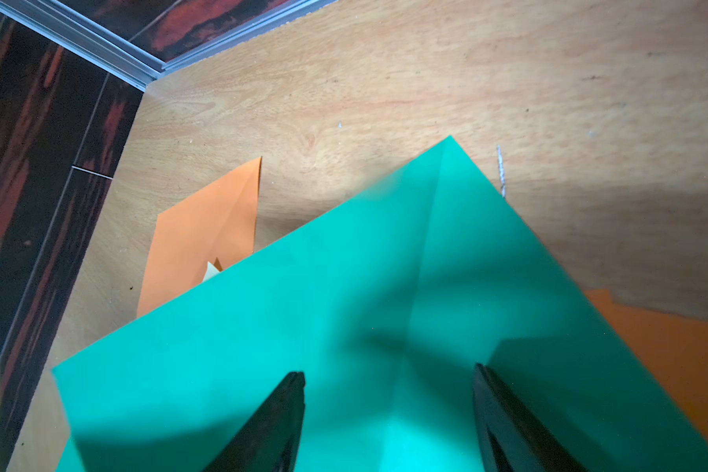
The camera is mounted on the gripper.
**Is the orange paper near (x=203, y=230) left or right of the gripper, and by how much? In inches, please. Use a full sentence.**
Measured sideways from the fingers, the position of the orange paper near (x=203, y=230) is 6.4 inches left.

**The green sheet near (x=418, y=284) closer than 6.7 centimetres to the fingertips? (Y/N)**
Y

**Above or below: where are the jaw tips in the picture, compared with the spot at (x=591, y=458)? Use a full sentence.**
In the picture, the jaw tips are above the spot at (x=591, y=458).

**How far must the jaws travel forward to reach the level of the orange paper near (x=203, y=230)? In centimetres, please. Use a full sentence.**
Ignoring sideways offset, the orange paper near (x=203, y=230) is ahead of the fingertips along the tool axis by 15.1 centimetres.

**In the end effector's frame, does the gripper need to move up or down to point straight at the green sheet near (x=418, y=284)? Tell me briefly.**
You'd move up.

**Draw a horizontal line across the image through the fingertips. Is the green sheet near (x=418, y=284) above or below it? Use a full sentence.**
The green sheet near (x=418, y=284) appears above the fingertips in the image.

